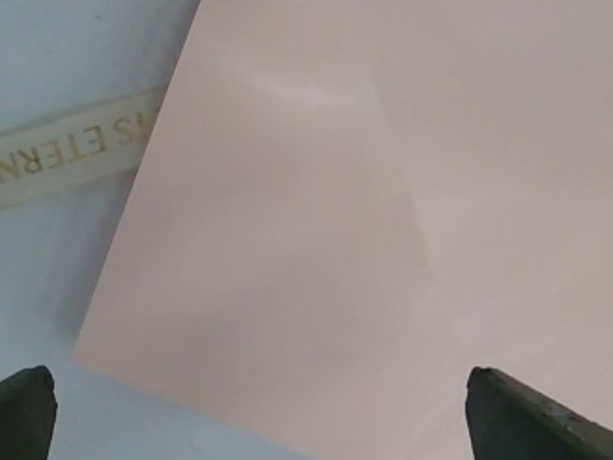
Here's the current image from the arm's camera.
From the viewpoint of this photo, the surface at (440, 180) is 269 mm away.
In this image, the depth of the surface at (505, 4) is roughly 255 mm.
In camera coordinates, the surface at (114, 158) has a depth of 257 mm.
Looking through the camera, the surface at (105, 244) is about 266 mm away.
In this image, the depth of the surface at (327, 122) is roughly 259 mm.
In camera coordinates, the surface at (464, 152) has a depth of 267 mm.
